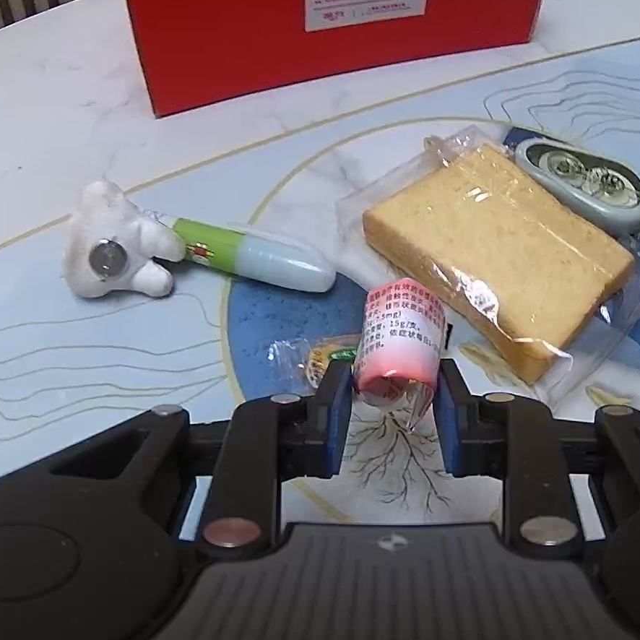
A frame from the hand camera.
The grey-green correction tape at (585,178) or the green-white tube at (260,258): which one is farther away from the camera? The grey-green correction tape
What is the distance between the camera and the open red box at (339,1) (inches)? 12.0 inches
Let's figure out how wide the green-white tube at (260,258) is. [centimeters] 2.2 centimeters
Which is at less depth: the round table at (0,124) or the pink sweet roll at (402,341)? The pink sweet roll
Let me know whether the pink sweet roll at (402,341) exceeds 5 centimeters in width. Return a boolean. False
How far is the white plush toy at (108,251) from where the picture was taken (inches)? 8.4 inches
